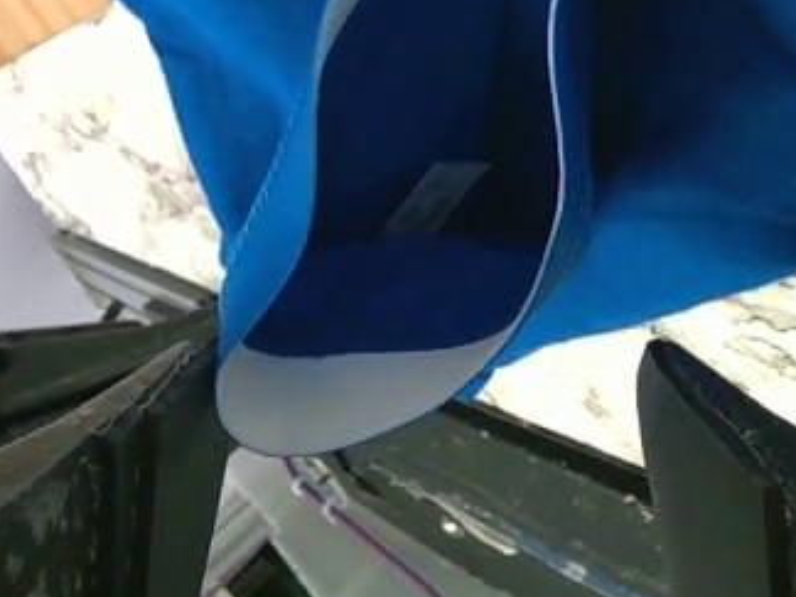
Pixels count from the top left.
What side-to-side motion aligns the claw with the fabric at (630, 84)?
0.031 m right.
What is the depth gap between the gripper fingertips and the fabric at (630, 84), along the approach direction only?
0.035 m.
